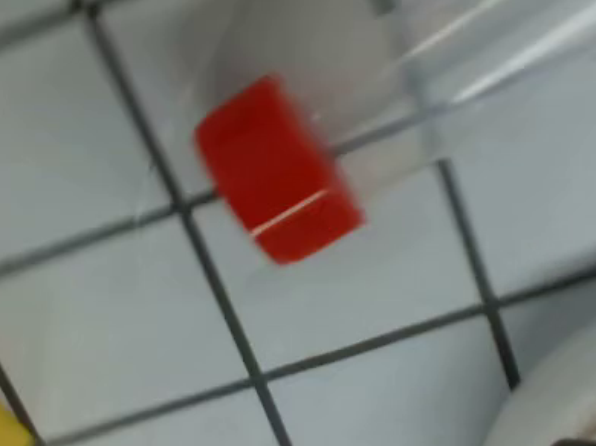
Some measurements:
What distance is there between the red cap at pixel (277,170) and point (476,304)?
~63 millimetres
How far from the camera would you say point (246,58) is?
About 180 millimetres from the camera.
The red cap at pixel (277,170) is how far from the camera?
That's 154 millimetres.
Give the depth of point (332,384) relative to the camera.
Looks like 198 millimetres.
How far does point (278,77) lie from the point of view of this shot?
Close to 181 millimetres.
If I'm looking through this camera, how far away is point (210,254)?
It's roughly 190 millimetres from the lens.
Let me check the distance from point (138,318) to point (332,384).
approx 44 millimetres
